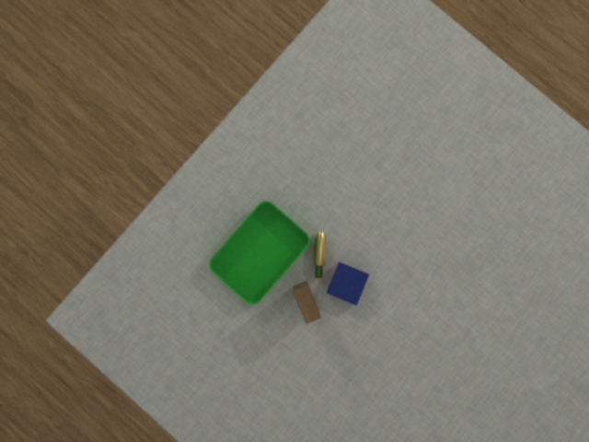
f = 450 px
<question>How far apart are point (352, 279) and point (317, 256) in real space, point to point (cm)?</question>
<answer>4.4 cm</answer>
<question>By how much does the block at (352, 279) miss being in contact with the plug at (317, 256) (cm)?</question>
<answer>1.1 cm</answer>
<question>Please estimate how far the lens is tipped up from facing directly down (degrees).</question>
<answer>3 deg</answer>
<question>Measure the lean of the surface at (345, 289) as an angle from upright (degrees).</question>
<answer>90 deg</answer>
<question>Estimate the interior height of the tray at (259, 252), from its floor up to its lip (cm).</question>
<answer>1.7 cm</answer>
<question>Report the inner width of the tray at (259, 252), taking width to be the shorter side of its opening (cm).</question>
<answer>6.7 cm</answer>
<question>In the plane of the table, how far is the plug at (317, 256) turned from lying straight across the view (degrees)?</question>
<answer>86 deg</answer>
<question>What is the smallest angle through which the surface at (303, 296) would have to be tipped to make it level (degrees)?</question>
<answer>0 deg</answer>
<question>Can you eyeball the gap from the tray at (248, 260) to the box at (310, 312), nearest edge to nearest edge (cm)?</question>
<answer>1.7 cm</answer>
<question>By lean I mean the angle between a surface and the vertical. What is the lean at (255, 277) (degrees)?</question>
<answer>90 deg</answer>
